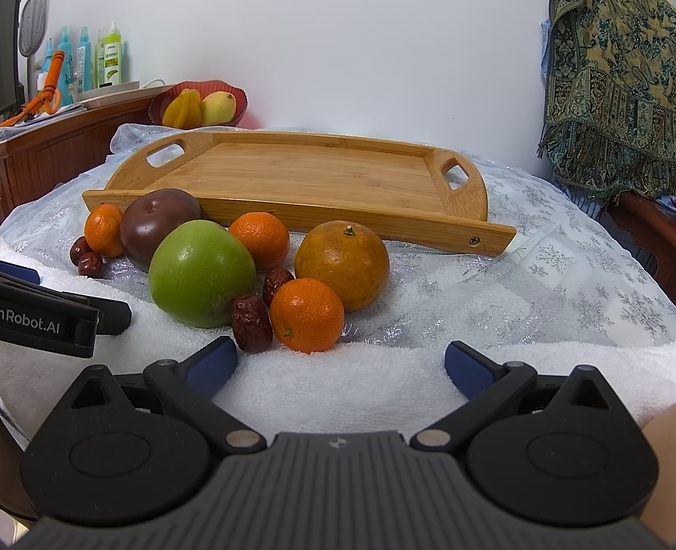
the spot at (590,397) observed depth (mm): 66
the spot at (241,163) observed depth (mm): 359
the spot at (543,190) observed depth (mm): 429
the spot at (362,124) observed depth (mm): 717
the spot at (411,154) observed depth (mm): 427
